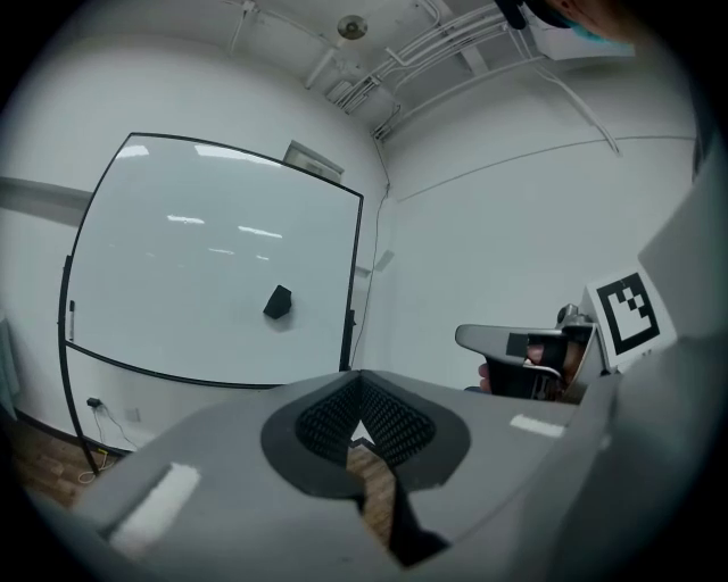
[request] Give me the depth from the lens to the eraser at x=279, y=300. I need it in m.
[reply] The eraser at x=279, y=300 sits about 0.535m away.
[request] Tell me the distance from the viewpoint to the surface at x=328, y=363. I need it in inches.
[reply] 25.5in or so.
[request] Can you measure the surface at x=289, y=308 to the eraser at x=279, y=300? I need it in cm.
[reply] Straight line: 4.4cm.
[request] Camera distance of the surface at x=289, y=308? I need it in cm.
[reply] The depth is 55.4cm.
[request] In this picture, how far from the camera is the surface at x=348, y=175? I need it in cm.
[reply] Maybe 126.7cm.
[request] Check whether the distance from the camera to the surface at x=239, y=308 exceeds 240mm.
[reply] Yes
